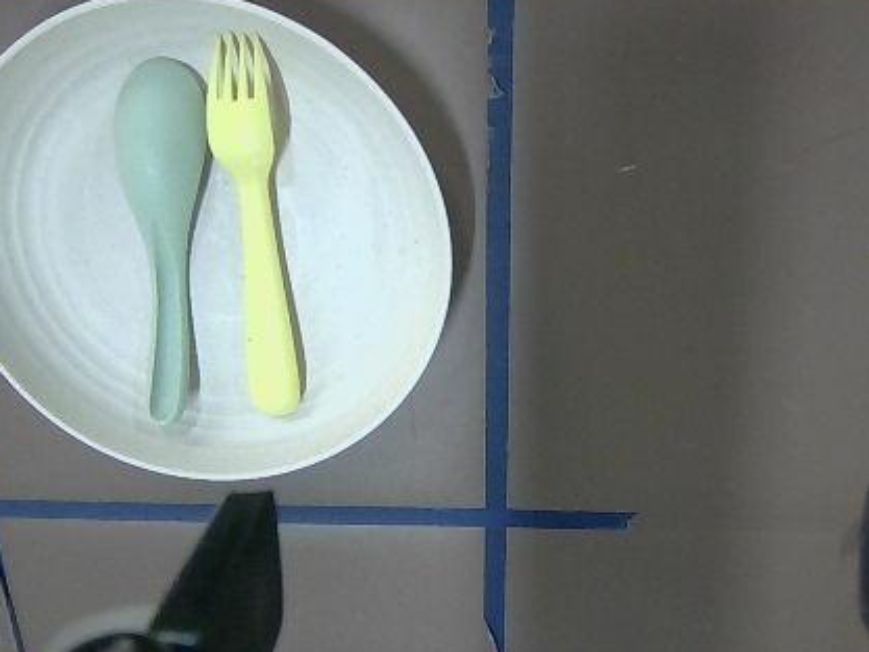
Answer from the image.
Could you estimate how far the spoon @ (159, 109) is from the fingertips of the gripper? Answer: 10.6 inches.
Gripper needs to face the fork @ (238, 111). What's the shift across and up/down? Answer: Left: 4.5 inches, up: 2.2 inches.
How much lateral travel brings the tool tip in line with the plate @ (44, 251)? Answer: Left: 8.0 inches.
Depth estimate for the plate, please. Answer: 15.7 inches.
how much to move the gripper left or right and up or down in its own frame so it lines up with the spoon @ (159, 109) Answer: Left: 5.7 inches, up: 2.2 inches.
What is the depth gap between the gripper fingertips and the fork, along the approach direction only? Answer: 8.6 inches.
